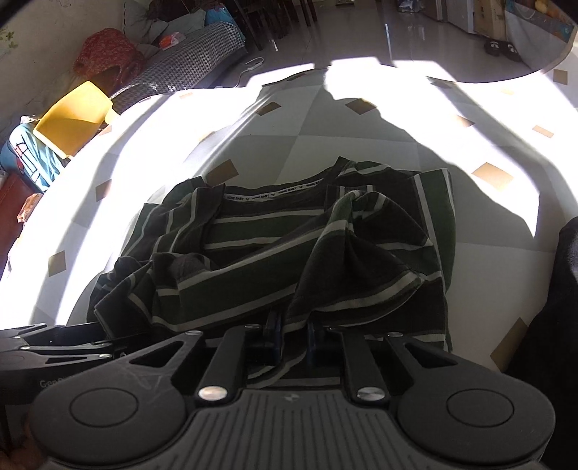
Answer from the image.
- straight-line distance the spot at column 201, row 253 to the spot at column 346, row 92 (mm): 391
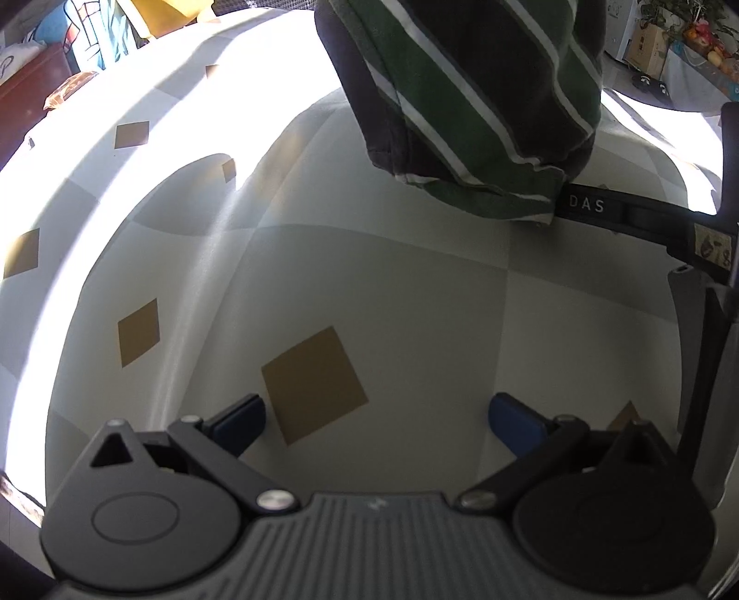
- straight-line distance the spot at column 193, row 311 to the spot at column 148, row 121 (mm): 291
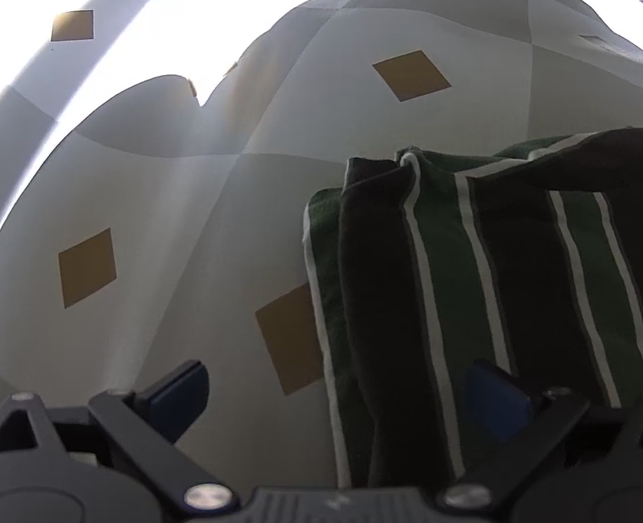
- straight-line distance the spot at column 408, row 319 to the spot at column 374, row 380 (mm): 29
